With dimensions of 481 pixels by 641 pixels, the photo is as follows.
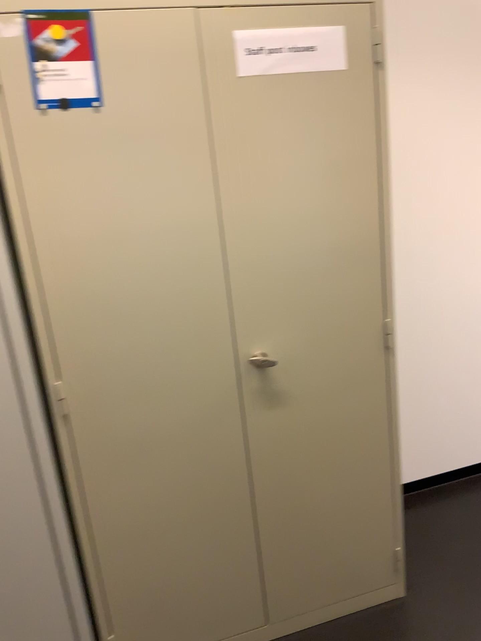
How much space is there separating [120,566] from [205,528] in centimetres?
26

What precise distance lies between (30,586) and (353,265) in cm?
126

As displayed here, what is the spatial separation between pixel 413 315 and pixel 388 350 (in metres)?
0.67

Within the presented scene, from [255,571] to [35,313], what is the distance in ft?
3.41

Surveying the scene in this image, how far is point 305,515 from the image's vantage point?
66.2 inches

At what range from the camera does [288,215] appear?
1.45 m

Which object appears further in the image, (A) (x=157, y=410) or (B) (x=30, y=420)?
(A) (x=157, y=410)

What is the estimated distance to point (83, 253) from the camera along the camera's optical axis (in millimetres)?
1323

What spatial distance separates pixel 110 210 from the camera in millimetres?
1321

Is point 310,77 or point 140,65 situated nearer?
point 140,65

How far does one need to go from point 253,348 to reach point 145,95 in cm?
71

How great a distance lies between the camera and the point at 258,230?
1438mm

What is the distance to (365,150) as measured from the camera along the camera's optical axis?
57.8 inches

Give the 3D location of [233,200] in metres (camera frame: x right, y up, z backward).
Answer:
(-0.02, 0.30, -1.40)

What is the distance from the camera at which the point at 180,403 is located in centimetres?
148

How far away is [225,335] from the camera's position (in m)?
1.48

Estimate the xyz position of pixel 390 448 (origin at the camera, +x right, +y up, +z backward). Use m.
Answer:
(0.49, -0.43, -1.72)

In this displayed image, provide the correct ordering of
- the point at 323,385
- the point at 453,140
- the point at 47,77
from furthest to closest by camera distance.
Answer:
the point at 453,140, the point at 323,385, the point at 47,77

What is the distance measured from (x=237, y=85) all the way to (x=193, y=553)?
51.8 inches

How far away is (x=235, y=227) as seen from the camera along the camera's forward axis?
4.66 ft

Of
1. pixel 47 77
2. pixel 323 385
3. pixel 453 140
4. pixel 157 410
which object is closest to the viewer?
pixel 47 77

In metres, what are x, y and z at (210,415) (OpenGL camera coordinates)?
(-0.08, -0.29, -1.51)

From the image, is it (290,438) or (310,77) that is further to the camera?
(290,438)
